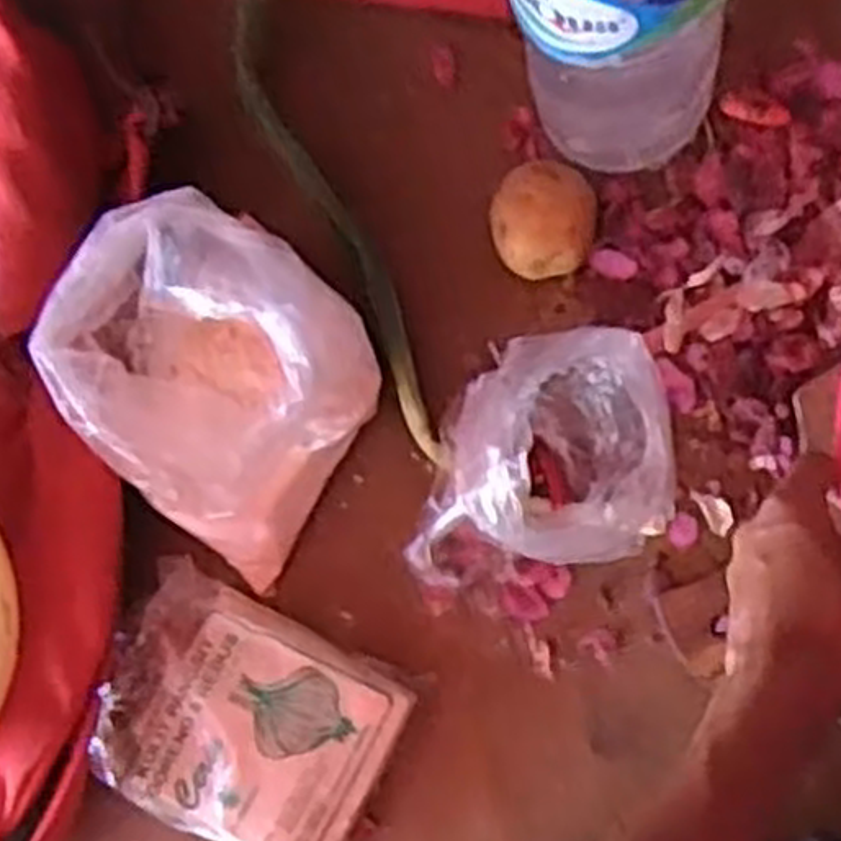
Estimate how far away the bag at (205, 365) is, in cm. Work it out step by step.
Edges: (72, 255), (336, 470)
Real size ≈ 15.7 cm
Apparent size = √((336 − 72)² + (470 − 255)²) = 340 px
Focal length ≈ 1240 px
Distance = focal length × real size ÷ apparent size = 1240 × 15.7 ÷ 340 = 57.3 cm
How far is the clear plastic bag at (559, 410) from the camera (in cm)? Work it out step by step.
Edges: (426, 503), (674, 503)
Real size ≈ 11.3 cm
Apparent size = 674 − 426 = 248 px
Distance = focal length × real size ÷ apparent size = 1240 × 11.3 ÷ 248 = 56.5 cm
